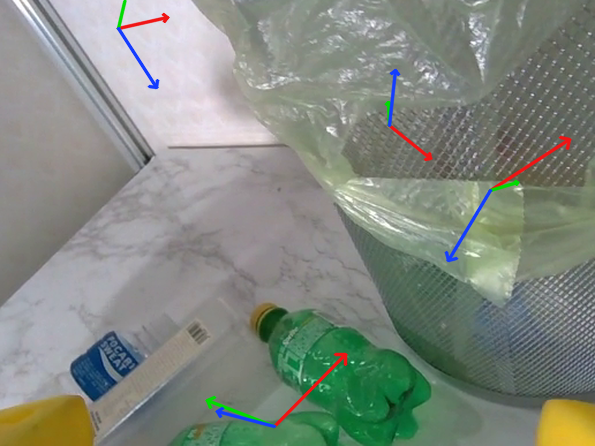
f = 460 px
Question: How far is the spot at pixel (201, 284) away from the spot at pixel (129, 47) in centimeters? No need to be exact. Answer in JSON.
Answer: {"estimate_cm": 41}

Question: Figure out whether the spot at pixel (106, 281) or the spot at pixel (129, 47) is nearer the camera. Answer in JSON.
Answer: {"estimate": "spot at pixel (106, 281)"}

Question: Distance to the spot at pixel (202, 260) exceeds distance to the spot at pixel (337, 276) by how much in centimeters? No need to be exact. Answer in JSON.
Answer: {"estimate_cm": 10}

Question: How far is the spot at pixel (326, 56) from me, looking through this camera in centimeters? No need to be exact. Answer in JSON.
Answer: {"estimate_cm": 14}

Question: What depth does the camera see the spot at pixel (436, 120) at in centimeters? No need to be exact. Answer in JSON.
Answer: {"estimate_cm": 14}

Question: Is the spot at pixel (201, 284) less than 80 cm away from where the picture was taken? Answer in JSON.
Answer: {"estimate": true}

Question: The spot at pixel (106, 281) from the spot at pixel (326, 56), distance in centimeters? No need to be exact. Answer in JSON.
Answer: {"estimate_cm": 52}

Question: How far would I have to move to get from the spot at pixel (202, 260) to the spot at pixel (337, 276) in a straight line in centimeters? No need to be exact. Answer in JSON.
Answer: {"estimate_cm": 18}

